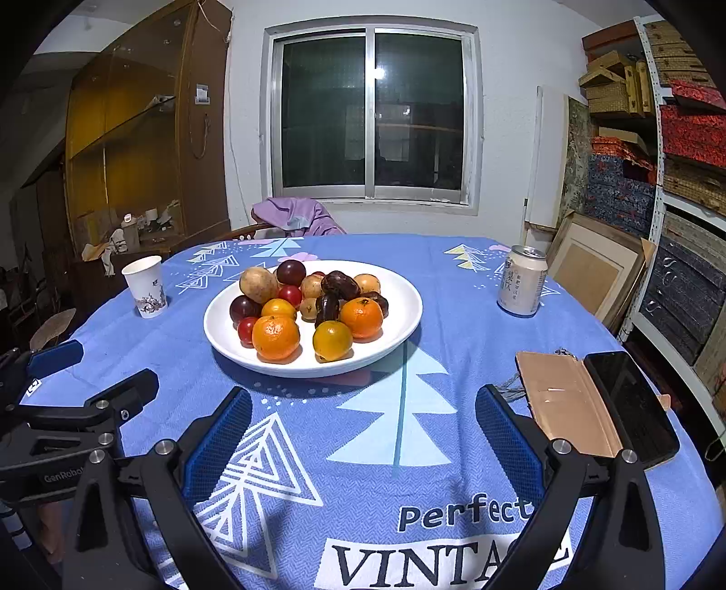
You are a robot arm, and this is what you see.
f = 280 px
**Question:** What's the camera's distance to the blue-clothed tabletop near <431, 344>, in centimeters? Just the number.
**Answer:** 30.6

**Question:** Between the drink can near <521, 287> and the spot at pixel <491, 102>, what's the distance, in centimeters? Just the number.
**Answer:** 133.4

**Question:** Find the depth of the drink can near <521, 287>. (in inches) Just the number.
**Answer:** 13.3

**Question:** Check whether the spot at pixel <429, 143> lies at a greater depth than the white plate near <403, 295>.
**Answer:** yes

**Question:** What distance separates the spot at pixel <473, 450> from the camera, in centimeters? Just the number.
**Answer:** 17.9

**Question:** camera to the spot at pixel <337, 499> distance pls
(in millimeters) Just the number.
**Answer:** 154

